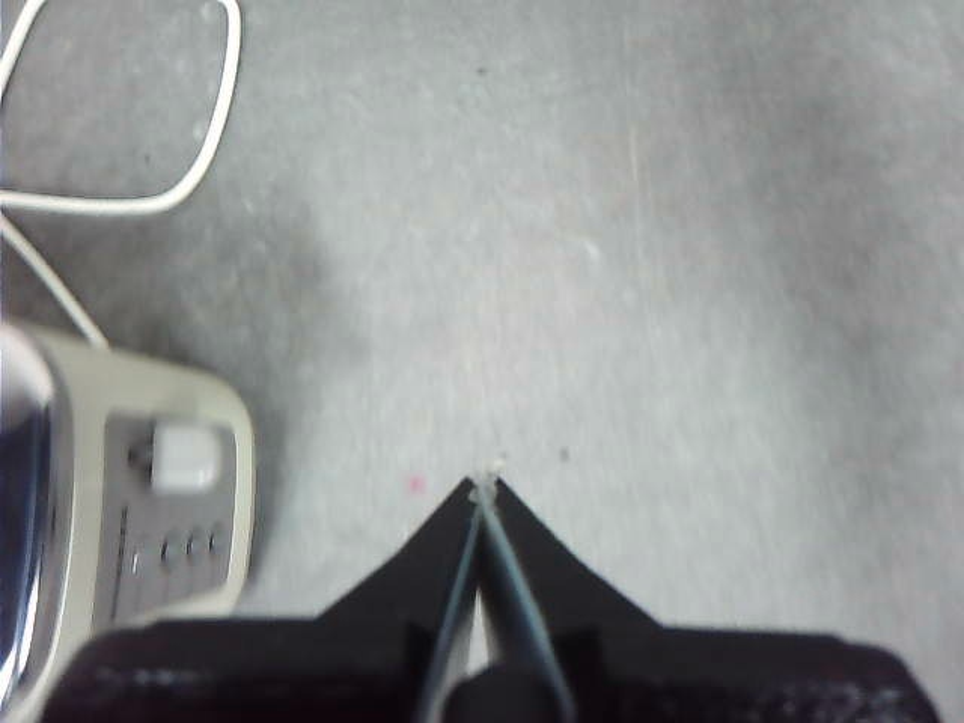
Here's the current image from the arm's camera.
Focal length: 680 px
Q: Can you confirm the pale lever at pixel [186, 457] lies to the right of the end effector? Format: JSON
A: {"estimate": false}
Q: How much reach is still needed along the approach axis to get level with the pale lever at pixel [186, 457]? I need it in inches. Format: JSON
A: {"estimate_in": 4.8}
